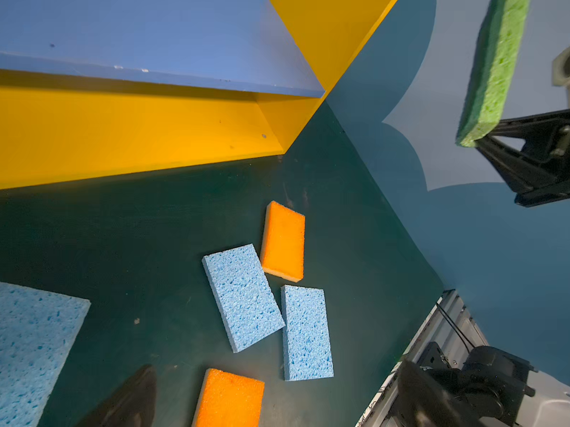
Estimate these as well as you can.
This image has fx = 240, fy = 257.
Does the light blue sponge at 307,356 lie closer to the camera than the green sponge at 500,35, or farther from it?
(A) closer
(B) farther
B
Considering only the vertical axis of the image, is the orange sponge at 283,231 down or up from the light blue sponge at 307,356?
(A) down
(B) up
B
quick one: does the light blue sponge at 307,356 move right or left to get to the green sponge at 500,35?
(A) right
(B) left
A
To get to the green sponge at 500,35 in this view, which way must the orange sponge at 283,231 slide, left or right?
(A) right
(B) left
A
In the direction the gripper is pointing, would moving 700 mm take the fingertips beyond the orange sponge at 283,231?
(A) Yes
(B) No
A
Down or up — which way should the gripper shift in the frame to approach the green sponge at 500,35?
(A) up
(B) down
A
